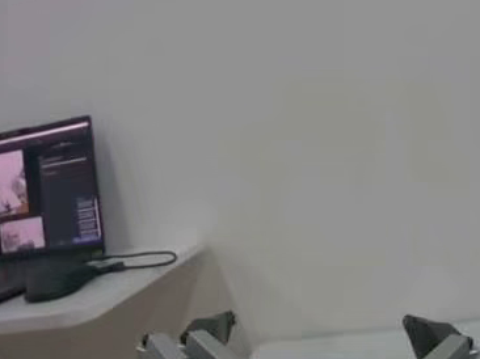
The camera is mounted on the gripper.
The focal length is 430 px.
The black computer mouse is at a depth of 545 mm.
